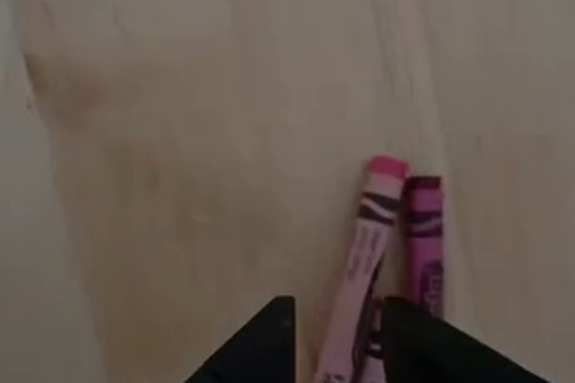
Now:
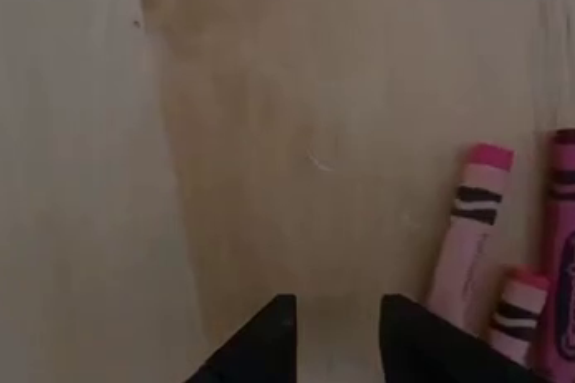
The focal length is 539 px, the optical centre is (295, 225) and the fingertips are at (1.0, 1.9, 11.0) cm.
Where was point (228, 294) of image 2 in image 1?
[126, 342]
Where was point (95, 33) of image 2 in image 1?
out of view
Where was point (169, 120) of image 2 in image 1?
[64, 190]
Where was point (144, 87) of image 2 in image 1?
[39, 162]
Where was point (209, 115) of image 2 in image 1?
[101, 183]
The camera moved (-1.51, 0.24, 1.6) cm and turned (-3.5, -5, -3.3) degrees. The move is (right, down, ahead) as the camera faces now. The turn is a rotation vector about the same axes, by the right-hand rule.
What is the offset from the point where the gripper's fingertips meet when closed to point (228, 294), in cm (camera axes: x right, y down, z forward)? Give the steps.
In image 1: (126, 342)
Lens distortion: small
With the camera's turn undone = (126, 342) rotated by (3.5, 5, 3.3) degrees = (173, 297)
Disparity in x = 173 - 228 = -55 px
Pixels from centre = 173 - 295 = -122 px
Depth = (focal length * move right - pixels from centre * move ahead) / disparity = (539 * (-1.51) - (-122) * 1.6) / (-55) = (-813.89 - (-195.2)) / (-55) = -618.69 / (-55) = 11.2 cm
Right of the camera = (x - centre x) * depth / focal length = (228 - 295) * 11.2 / 539 = -1.4 cm
Down from the camera = (y - centre y) * depth / focal length = (294 - 225) * 11.2 / 539 = 1.4 cm
Offset = (right, down, depth) - fingertips = (-1.4, 1.4, 11.2) - (1.0, 1.9, 11.0) = (-2.4, -0.5, 0.2) cm
Would closing now pinch that exact spot? maybe
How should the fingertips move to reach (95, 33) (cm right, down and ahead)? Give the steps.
In image 1: out of view, so can't triangulate
Depth ~ 10.0 cm
Right of the camera = (x - centre x) * depth / focal length = (95 - 295) * 10.0 / 539 = -3.7 cm
Down from the camera = (y - centre y) * depth / focal length = (33 - 225) * 10.0 / 539 = -3.6 cm
Offset = (right, down, depth) - fingertips = (-3.7, -3.6, 10.0) - (1.0, 1.9, 11.0) = (-4.7, -5.5, -1.0) cm
Would closing now pinch that exact spot? no
